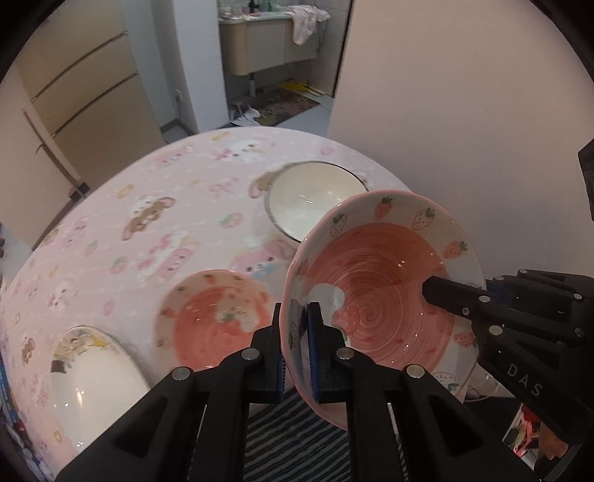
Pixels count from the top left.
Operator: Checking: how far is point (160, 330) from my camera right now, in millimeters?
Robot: about 172 millimeters
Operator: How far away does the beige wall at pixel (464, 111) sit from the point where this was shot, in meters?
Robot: about 0.254 meters
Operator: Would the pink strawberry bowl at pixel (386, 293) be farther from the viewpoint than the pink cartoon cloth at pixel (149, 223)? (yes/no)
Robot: no
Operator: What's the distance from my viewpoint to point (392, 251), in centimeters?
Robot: about 13.6 centimeters
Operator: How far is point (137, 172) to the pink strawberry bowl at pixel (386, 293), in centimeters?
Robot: about 42.8 centimeters
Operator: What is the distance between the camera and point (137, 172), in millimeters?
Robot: about 322 millimeters
